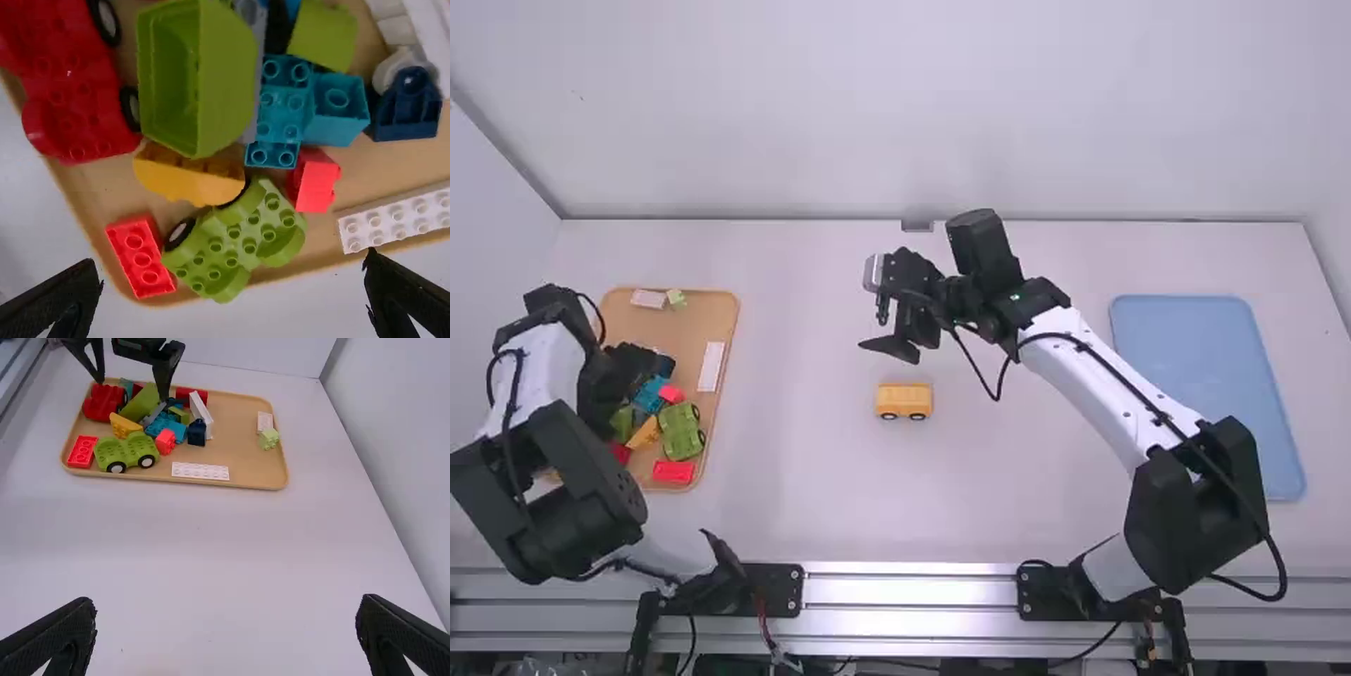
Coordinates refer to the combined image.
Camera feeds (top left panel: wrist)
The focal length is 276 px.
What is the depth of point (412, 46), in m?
0.13
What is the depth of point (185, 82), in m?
0.17
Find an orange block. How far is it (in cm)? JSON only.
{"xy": [186, 180], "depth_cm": 15.9}
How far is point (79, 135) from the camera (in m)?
0.16
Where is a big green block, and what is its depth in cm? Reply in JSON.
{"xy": [225, 78], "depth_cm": 11.7}
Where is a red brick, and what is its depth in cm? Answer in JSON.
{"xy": [140, 256], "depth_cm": 20.3}
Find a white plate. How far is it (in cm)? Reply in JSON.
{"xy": [397, 215], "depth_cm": 19.5}
